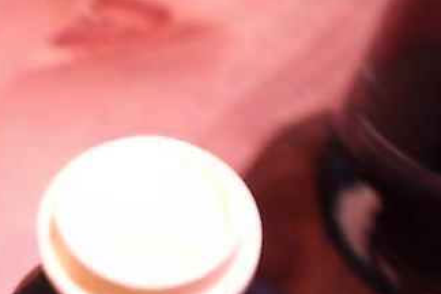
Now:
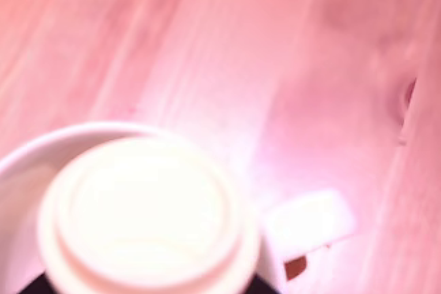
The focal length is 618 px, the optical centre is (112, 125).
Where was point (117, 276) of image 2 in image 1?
moved
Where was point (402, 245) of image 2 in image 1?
out of view
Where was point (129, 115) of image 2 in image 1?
hidden
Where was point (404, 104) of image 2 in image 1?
out of view
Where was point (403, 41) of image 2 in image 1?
out of view
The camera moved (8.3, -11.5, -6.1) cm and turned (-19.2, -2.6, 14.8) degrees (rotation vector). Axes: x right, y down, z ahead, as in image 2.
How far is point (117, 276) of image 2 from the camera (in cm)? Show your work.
In image 1: it moved, so can't triangulate
Estimated depth ~ 8.8 cm
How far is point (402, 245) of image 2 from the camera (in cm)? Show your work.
In image 1: out of view, so can't triangulate
Estimated depth ~ 21.2 cm
